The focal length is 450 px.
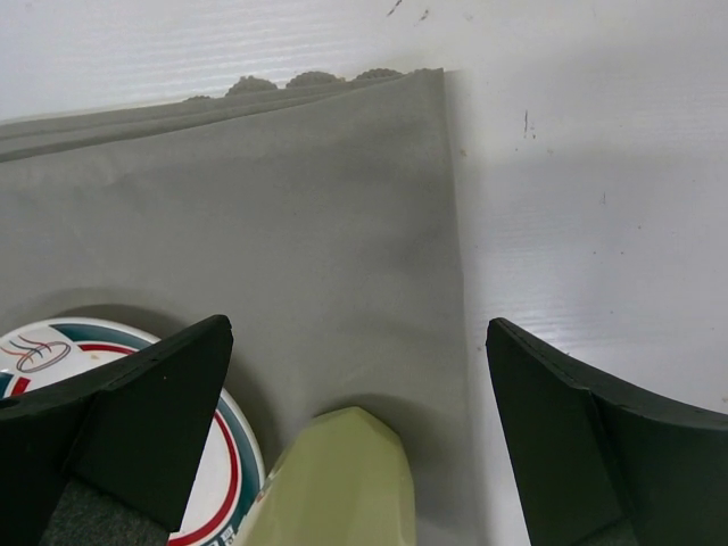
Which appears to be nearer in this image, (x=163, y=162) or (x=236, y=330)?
(x=163, y=162)

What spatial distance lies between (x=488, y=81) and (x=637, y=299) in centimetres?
14.1

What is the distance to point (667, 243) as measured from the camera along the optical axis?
0.230 m

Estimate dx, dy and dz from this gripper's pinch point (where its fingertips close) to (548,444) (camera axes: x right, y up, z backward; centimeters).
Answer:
(4.2, -1.7, 5.6)

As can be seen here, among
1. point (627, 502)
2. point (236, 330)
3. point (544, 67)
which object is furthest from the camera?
point (236, 330)

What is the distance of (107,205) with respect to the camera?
243 millimetres

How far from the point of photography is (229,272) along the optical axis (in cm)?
25.2

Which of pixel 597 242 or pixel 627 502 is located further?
pixel 597 242

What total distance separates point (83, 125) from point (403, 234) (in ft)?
0.612

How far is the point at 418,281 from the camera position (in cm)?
23.8

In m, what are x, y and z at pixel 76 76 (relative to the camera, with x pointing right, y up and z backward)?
(-0.161, 0.104, -0.238)

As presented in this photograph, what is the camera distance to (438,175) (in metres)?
0.216

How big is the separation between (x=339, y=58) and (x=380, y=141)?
1.97 inches

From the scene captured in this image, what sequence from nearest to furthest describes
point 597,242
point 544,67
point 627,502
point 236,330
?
point 627,502
point 544,67
point 597,242
point 236,330

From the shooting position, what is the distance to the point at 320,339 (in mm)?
257

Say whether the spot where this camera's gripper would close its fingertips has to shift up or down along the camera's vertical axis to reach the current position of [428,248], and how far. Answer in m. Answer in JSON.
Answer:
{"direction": "up", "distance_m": 0.030}

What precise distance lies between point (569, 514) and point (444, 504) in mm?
217

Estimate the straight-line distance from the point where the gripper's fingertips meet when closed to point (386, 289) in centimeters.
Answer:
9.4

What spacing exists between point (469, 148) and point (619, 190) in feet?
0.260

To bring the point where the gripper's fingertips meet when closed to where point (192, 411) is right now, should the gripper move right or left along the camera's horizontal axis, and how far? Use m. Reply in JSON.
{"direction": "left", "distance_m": 0.044}

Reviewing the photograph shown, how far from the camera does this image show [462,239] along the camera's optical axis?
241 millimetres

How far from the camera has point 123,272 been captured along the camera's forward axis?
0.259 meters

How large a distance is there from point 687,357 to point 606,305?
0.184 ft

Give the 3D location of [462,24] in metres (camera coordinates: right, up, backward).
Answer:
(0.042, 0.118, -0.212)

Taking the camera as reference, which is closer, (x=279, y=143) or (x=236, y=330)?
(x=279, y=143)

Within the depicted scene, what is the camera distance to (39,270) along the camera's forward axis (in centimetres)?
26.4

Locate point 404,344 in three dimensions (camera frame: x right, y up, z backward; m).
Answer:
(0.017, -0.042, -0.250)
